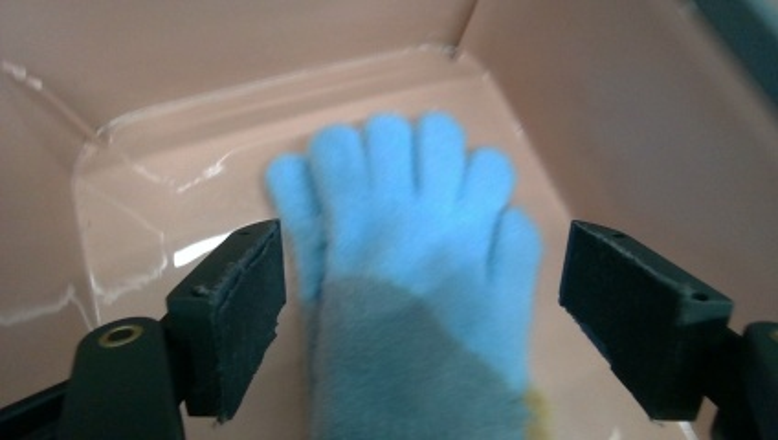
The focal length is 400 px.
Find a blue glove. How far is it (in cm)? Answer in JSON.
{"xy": [413, 248], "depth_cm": 12.8}
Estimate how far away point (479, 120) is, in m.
0.175
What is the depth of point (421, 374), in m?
0.092
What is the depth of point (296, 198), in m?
0.143
